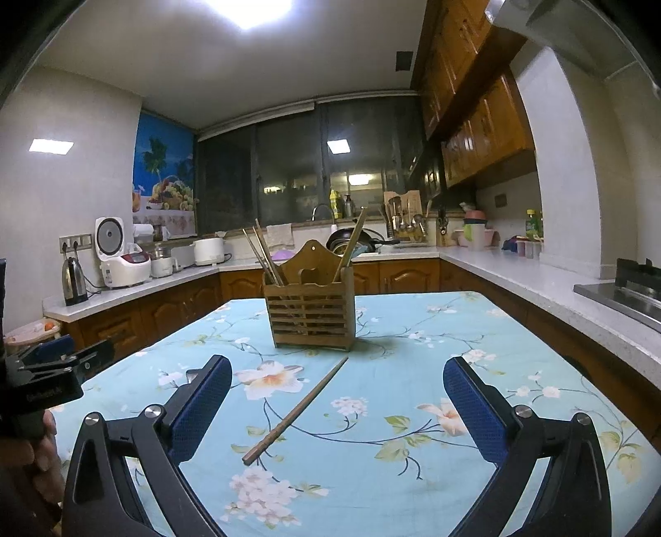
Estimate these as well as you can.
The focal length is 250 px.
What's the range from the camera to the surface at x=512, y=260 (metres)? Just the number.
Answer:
0.85
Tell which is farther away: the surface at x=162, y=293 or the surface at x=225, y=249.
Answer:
surface at x=225, y=249
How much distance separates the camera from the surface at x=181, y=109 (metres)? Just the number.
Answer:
1.59
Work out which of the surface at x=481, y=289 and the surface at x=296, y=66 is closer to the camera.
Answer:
surface at x=481, y=289
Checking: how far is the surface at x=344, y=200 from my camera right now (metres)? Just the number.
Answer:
1.97
